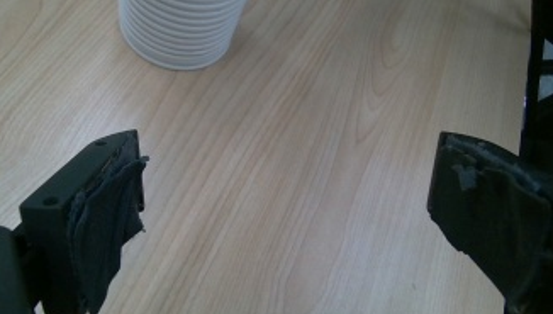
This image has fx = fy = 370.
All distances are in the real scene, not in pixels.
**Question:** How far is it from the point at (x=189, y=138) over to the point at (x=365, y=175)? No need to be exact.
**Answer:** around 116 mm

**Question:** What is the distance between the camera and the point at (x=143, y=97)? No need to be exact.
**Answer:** around 210 mm

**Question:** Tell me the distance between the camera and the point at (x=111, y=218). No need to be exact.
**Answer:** around 77 mm

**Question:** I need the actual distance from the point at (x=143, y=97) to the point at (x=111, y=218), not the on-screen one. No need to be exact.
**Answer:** around 148 mm

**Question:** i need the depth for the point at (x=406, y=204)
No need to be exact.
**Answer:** around 247 mm

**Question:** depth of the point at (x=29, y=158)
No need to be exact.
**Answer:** around 177 mm

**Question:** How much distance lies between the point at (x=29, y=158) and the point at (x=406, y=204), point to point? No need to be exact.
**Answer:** around 222 mm

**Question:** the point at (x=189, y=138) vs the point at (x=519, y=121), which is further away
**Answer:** the point at (x=519, y=121)

